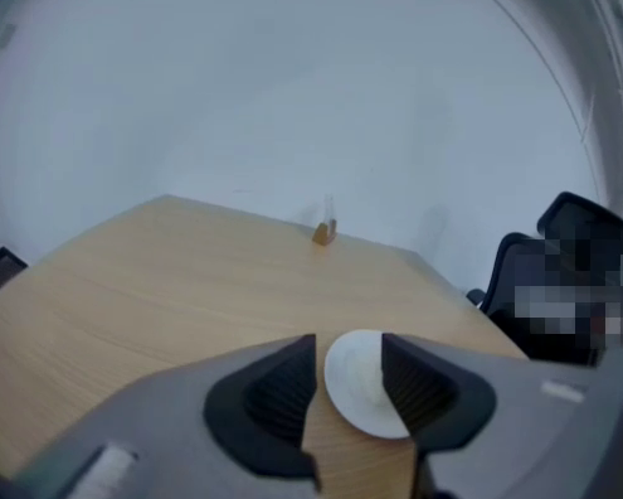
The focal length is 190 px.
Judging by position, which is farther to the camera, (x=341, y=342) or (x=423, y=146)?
(x=423, y=146)

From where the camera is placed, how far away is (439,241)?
2.343 ft

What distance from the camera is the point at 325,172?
1.931 ft

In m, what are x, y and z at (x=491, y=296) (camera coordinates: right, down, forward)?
(0.674, 0.189, 0.522)

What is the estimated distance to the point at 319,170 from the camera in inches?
23.07

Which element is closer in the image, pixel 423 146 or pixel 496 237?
pixel 423 146

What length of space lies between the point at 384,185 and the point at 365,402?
2.047 feet

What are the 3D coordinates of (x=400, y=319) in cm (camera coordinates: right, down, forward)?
(17.3, 14.0, 33.5)

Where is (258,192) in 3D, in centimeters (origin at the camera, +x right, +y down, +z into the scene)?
(-17.5, -18.5, 60.3)

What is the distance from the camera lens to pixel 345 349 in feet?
0.777

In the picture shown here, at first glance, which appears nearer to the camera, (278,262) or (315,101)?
(278,262)

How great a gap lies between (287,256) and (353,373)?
0.292 m

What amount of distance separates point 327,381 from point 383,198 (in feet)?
1.969

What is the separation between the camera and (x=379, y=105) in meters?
0.502

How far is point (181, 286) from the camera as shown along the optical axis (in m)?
0.275

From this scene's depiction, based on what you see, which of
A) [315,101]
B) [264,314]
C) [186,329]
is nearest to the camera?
[186,329]

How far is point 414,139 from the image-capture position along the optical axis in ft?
1.797

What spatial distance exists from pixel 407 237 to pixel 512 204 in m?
0.705

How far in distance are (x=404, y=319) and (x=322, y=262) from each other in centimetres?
22.6

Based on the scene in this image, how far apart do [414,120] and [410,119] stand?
1.6 cm

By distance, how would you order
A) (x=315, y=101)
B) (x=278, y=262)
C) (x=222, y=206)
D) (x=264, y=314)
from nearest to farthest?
(x=264, y=314) → (x=278, y=262) → (x=315, y=101) → (x=222, y=206)

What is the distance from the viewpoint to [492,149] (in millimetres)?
554

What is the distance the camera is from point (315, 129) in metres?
0.533
